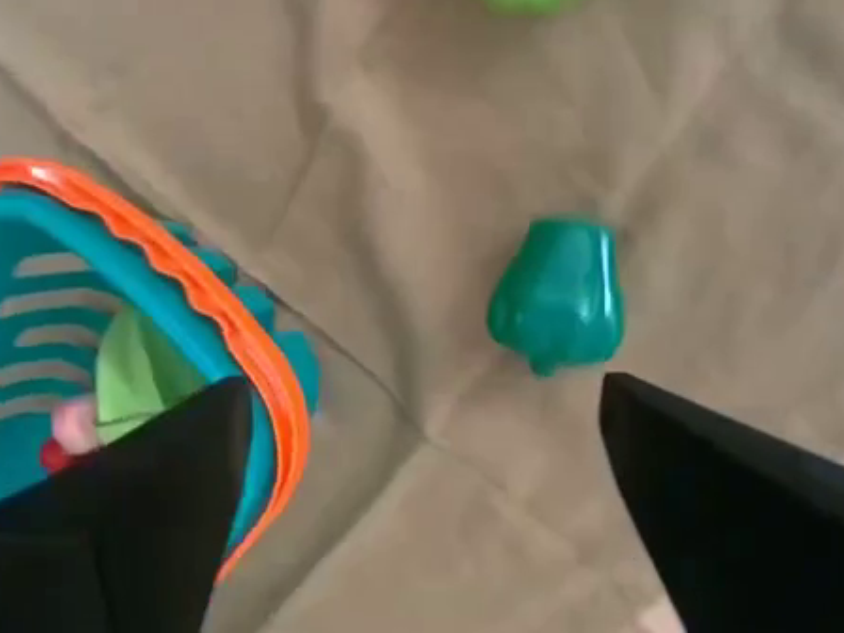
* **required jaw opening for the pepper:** 0.04 m
